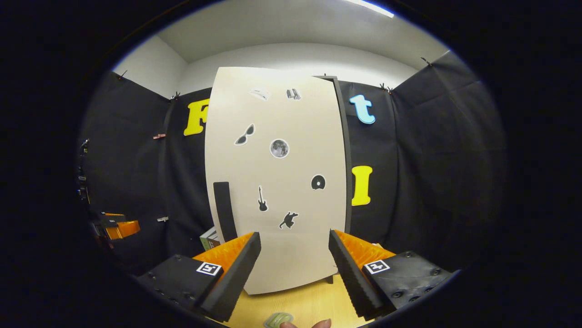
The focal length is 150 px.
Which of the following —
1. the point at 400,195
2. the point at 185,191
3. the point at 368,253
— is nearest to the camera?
the point at 368,253

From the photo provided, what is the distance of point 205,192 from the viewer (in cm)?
73.1

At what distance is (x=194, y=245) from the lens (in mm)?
707

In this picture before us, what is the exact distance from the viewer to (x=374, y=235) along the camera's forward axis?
92.0cm

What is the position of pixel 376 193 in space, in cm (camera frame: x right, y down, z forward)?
(61.1, 21.7, 91.0)

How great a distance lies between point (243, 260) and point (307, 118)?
1.152 feet

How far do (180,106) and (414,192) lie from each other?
1.760 meters

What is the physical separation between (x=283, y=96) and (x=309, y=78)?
12.6cm

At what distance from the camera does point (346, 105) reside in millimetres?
894

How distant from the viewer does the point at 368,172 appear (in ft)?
2.974

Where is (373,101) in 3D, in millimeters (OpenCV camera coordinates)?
(639, -586, 912)

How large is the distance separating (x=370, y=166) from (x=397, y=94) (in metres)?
0.742

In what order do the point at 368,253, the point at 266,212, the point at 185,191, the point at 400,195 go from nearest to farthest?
1. the point at 368,253
2. the point at 266,212
3. the point at 185,191
4. the point at 400,195

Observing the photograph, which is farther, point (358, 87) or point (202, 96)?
point (358, 87)

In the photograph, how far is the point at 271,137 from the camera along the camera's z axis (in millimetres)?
317

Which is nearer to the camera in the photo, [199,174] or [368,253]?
[368,253]

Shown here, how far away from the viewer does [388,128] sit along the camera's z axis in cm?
90.2

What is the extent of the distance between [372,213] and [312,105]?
0.967 m

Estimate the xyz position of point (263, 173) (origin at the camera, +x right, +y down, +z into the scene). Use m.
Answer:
(-0.061, 0.016, 0.309)

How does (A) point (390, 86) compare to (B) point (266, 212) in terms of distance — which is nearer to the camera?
(B) point (266, 212)

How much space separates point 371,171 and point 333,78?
75.7 cm

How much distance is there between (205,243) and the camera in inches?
19.07

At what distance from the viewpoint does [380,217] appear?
91.6 cm
